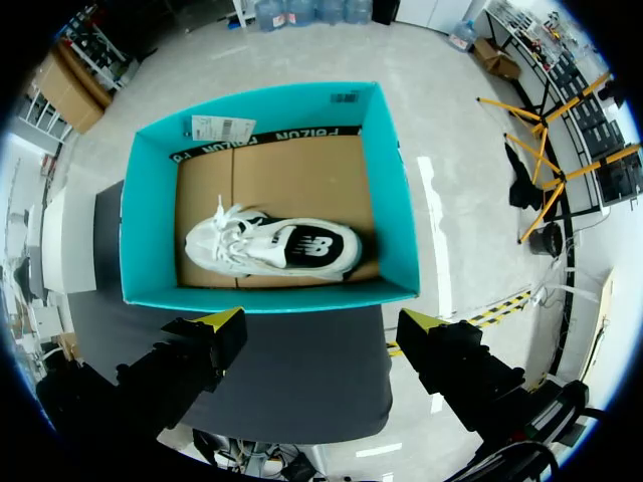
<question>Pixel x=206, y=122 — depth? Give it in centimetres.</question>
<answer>About 27 centimetres</answer>
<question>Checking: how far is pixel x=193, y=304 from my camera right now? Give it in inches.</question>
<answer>About 9 inches</answer>
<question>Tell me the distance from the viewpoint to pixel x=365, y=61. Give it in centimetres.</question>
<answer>About 126 centimetres</answer>
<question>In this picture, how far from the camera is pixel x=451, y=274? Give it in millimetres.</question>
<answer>About 1135 millimetres</answer>
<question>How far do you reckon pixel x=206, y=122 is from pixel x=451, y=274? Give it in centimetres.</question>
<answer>About 138 centimetres</answer>
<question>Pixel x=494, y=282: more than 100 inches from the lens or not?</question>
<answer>No</answer>
